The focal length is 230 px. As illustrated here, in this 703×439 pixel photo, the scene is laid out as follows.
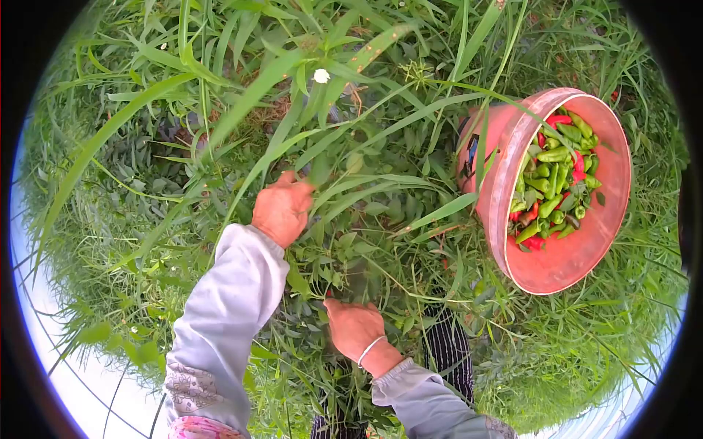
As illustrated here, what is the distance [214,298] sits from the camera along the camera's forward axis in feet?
0.704

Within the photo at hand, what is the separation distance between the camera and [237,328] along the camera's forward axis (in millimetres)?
220

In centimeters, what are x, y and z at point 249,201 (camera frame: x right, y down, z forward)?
(-16.3, -2.8, 32.3)

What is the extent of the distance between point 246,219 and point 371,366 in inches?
10.86

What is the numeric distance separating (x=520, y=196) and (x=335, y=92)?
342mm

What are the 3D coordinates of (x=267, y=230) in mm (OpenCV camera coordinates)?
(-107, 13, 261)

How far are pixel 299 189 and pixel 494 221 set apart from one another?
24.9cm

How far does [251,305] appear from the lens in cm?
23.9

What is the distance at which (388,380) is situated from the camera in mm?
237

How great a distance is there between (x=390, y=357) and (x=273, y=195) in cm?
26.6

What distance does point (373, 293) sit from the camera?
41.1 cm

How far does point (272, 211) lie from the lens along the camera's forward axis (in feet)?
0.873

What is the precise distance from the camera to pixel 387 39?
11.7cm

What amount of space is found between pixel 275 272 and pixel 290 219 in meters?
0.069

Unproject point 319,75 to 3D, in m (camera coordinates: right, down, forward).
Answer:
(-0.021, -0.086, 0.112)

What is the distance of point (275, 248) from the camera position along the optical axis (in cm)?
26.1

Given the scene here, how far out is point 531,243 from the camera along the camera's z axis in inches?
12.90
